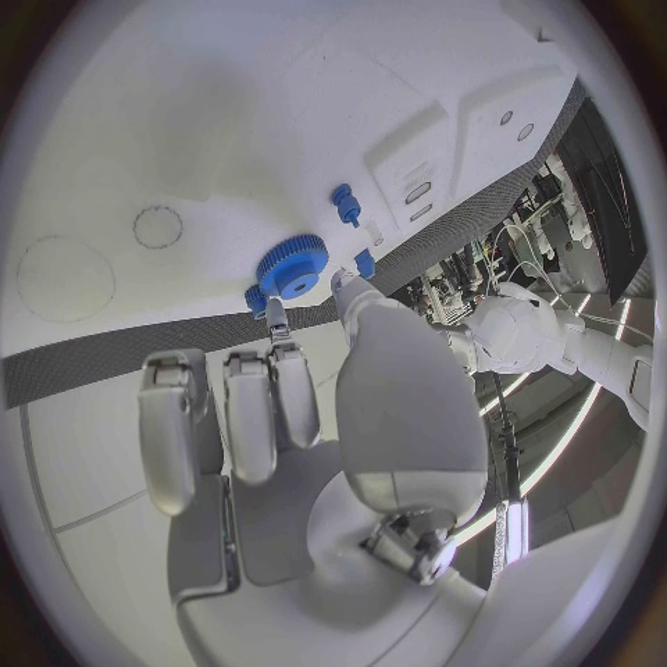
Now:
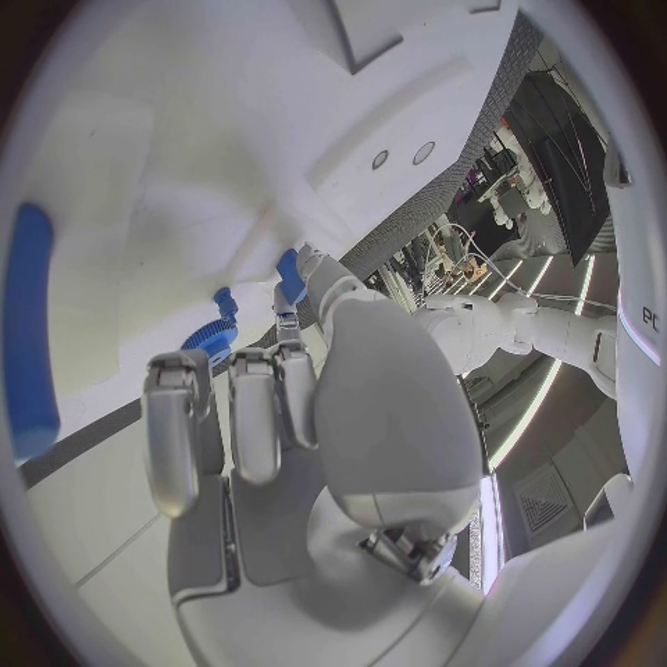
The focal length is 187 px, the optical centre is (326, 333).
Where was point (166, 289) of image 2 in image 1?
[314, 122]
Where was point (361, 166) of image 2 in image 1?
[493, 117]
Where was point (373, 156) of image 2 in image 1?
[501, 113]
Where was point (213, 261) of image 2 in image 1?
[367, 130]
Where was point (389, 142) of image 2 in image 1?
[513, 107]
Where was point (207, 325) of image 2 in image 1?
[304, 235]
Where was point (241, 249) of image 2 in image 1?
[391, 137]
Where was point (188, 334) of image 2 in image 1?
[281, 234]
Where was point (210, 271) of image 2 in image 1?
[357, 142]
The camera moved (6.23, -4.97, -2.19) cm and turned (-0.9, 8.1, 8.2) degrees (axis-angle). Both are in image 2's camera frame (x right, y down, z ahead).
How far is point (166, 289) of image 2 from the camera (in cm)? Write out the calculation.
In image 1: (314, 122)
Lens distortion: too large to triangulate
Estimated depth ≈ 7.7 cm
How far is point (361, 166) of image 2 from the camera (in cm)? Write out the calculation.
In image 1: (493, 117)
Lens distortion: too large to triangulate
Estimated depth ≈ 9.4 cm
